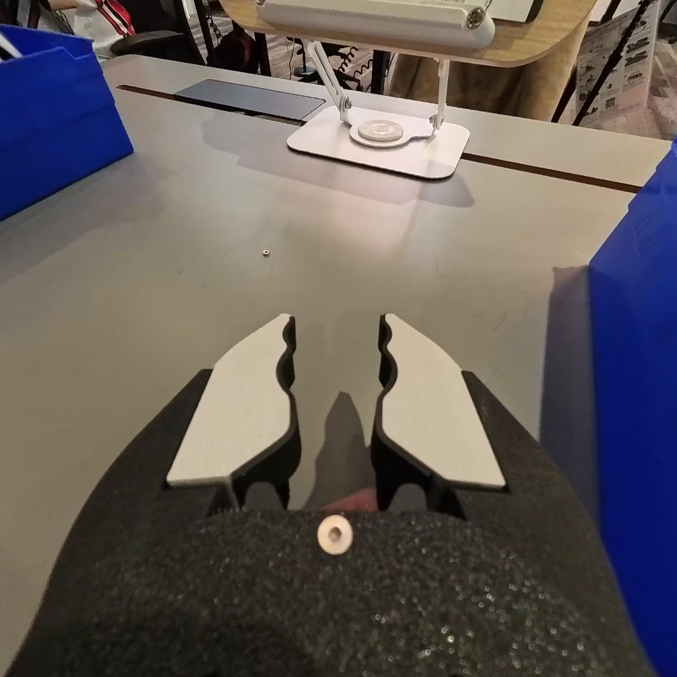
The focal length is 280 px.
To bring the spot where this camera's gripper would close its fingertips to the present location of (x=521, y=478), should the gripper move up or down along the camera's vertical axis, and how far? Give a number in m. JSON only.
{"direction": "down", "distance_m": 0.040}

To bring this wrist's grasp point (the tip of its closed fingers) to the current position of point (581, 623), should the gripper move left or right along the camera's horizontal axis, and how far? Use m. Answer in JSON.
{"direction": "right", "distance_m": 0.035}

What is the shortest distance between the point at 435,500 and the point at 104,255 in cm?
32.6

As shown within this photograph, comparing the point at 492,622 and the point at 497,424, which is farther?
the point at 497,424

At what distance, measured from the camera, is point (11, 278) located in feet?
0.80

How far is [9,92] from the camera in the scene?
25.5 cm

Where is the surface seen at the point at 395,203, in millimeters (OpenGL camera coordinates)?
(63, 147, -310)

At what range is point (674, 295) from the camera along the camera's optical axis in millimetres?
140

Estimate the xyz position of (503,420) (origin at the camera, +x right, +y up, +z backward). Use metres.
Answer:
(0.044, -0.022, -0.076)

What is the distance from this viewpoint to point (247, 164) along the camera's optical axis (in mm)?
359

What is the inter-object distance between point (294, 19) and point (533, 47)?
0.21m

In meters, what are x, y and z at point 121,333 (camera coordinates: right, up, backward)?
(-0.161, 0.004, -0.212)

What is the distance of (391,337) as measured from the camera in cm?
10.9

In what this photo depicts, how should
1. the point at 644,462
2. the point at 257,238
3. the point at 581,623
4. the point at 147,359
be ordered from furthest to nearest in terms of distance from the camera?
the point at 257,238
the point at 147,359
the point at 644,462
the point at 581,623

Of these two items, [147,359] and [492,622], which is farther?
[147,359]

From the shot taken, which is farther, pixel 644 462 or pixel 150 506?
pixel 644 462

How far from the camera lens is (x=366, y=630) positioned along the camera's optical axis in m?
0.04

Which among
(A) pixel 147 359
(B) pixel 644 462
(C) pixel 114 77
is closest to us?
(B) pixel 644 462

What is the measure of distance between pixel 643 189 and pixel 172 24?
5.194 feet

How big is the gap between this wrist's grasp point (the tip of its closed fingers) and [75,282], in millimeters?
244

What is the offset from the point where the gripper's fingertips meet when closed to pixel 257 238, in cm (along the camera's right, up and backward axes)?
(-7.8, 8.7, -13.2)

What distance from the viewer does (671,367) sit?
0.13 metres

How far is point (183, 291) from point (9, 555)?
177 mm

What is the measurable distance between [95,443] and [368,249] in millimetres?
246

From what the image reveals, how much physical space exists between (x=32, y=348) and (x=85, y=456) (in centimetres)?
10.3

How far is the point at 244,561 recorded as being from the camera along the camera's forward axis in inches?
1.81

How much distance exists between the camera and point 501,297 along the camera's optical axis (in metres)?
0.23
